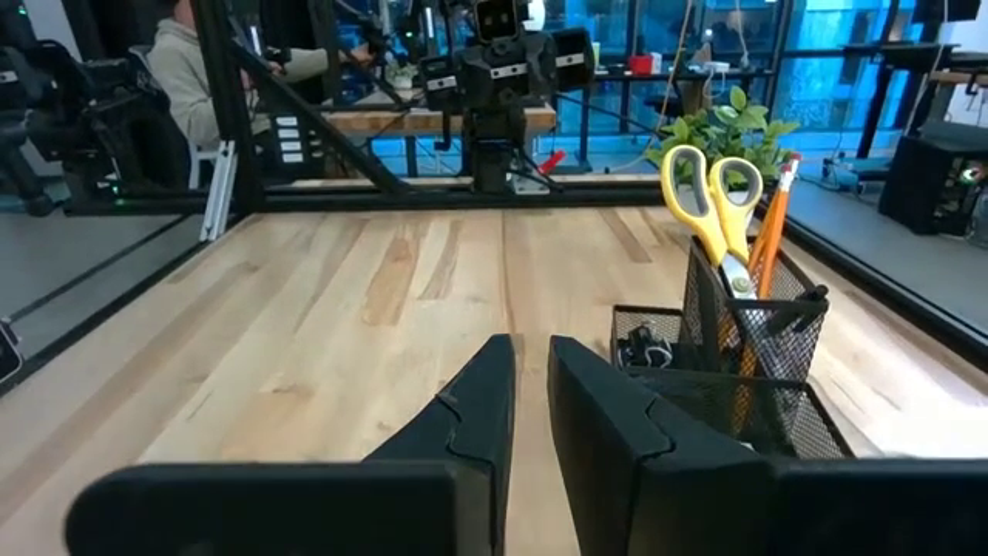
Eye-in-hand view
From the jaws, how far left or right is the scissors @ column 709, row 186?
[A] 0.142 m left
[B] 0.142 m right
B

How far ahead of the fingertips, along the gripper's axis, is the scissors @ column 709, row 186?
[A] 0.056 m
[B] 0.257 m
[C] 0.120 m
B

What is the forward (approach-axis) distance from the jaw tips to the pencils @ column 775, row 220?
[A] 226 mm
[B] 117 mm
A

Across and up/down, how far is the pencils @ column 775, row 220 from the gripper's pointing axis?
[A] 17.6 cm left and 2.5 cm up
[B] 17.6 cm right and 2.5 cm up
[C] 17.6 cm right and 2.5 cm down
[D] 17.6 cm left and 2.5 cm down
C

